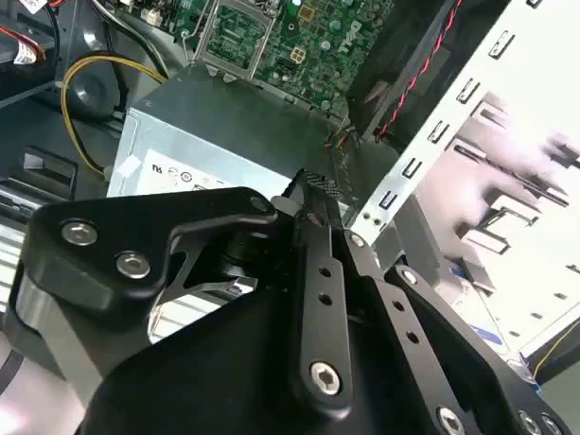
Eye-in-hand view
1. What is the Euclidean distance between the surface at (494, 188) and the surface at (235, 260)? Report lengths in meters.
0.353 m
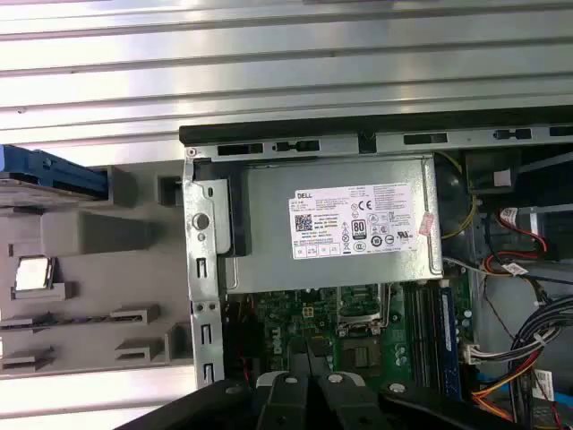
2. What is the Euclidean distance between the surface at (180, 277) and the surface at (487, 212)? Report lengths in meters.
0.306 m
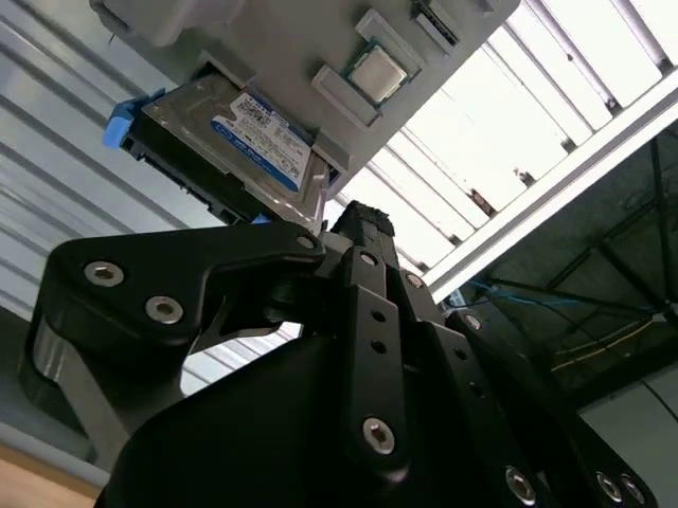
3. What is the Euclidean distance between the surface at (554, 379) and the surface at (344, 240)? Report lengths in meters.
1.664 m
